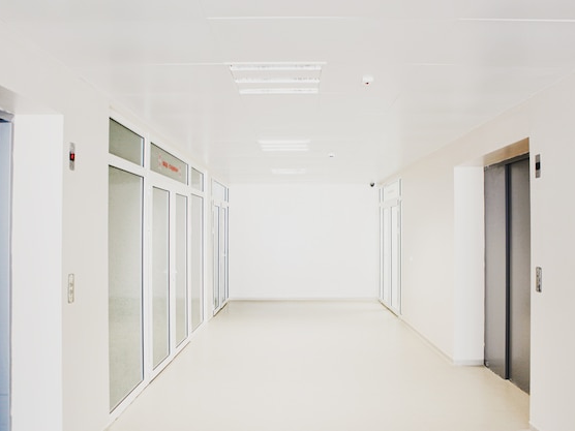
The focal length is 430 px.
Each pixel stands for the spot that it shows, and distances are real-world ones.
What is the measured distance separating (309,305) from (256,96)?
7597 mm

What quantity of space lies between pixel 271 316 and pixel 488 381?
16.2 ft

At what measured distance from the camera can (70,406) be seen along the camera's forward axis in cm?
306

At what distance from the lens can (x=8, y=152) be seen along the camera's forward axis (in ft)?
9.44

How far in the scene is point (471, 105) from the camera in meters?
4.08

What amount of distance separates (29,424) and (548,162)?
4.35m

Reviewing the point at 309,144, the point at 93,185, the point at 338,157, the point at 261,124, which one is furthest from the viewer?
the point at 338,157

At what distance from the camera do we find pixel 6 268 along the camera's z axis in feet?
9.42

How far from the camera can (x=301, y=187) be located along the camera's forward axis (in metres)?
11.5

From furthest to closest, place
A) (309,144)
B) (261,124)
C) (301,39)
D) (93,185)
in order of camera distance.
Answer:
(309,144) → (261,124) → (93,185) → (301,39)

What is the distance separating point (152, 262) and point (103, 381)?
5.53 feet

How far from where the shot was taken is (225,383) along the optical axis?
16.5 feet

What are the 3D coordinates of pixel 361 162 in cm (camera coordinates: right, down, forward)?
(133, -95, 770)

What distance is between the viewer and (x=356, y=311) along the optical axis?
31.8ft

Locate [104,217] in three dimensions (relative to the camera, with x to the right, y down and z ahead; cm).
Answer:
(-154, 2, 363)

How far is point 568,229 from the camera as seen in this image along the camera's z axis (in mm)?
3263

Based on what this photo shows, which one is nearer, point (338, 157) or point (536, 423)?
point (536, 423)

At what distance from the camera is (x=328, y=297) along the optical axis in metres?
11.4

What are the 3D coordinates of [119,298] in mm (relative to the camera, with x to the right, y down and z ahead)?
(-1656, 815, 4243)

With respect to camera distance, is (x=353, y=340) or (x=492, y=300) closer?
(x=492, y=300)

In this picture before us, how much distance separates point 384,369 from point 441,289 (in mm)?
1495

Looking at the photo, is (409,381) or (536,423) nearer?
(536,423)

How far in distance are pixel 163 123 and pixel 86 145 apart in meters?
1.56
